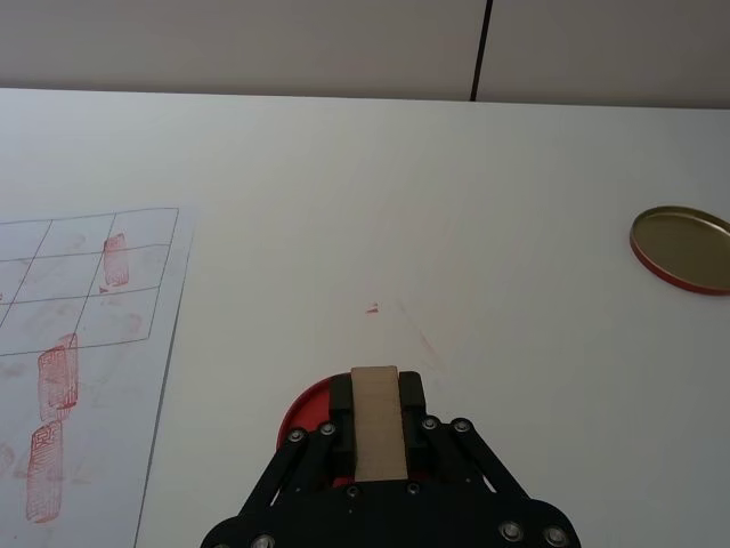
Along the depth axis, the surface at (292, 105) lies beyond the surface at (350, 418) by 17.0cm.
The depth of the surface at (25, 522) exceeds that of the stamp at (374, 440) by 3.2cm.
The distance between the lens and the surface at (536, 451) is 20.4cm.
